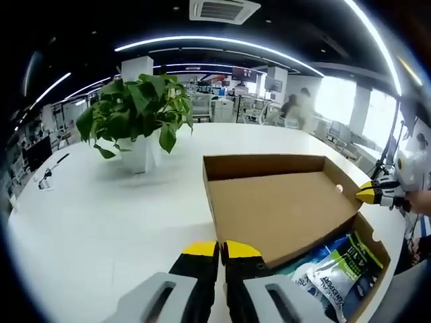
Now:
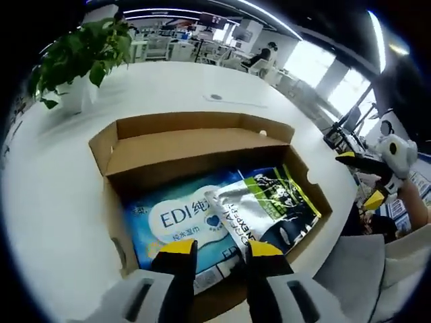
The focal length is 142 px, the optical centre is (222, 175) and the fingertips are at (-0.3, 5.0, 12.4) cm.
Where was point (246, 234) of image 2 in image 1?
[336, 296]
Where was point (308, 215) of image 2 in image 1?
[374, 269]
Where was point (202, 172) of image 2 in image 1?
[302, 254]
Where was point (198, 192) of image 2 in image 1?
[298, 271]
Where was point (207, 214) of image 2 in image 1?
[307, 288]
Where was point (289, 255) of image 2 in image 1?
[362, 304]
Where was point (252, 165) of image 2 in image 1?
[333, 237]
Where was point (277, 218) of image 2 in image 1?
[355, 279]
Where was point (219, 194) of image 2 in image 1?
[315, 270]
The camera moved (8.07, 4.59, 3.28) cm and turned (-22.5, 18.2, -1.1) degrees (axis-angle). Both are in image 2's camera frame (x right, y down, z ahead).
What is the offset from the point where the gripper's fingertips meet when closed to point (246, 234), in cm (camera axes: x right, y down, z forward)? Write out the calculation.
Match in image 1: (336, 296)
Lens distortion: too large to triangulate
Depth ≈ 15.1 cm
Right of the camera ≈ 2.8 cm
Down from the camera ≈ 6.7 cm
Offset = (right, down, depth) − fingertips = (2.8, 6.7, 15.1) − (-0.3, 5.0, 12.4) = (3.1, 1.7, 2.7) cm
Between the fingers? no
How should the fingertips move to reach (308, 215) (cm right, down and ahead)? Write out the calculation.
Match in image 1: (374, 269)
Lens distortion: too large to triangulate
Depth ≈ 18.6 cm
Right of the camera ≈ 13.4 cm
Down from the camera ≈ 6.2 cm
Offset = (right, down, depth) − fingertips = (13.4, 6.2, 18.6) − (-0.3, 5.0, 12.4) = (13.7, 1.2, 6.2) cm
Between the fingers? no
